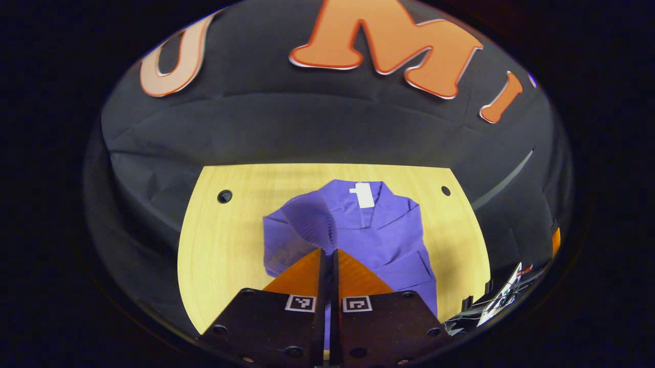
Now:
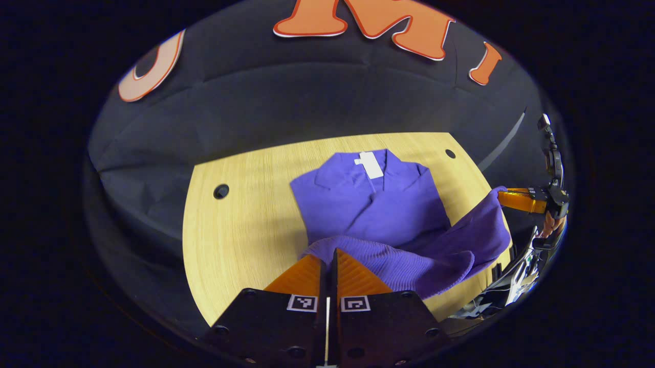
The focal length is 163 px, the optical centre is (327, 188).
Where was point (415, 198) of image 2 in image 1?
[399, 230]
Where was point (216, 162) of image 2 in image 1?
[224, 167]
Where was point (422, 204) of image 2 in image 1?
[404, 237]
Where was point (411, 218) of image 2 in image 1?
[390, 248]
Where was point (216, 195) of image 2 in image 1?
[219, 199]
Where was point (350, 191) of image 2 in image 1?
[339, 217]
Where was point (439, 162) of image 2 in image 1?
[432, 198]
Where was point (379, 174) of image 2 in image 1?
[371, 204]
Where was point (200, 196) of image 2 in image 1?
[205, 196]
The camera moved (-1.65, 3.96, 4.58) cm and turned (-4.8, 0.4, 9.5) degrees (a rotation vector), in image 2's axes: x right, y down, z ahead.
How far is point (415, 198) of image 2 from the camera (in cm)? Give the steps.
Same point in image 1: (399, 230)
Lens distortion: too large to triangulate
Depth: about 42.7 cm
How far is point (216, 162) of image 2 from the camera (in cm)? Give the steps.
Same point in image 1: (224, 167)
Lens distortion: too large to triangulate
Depth: about 49.0 cm
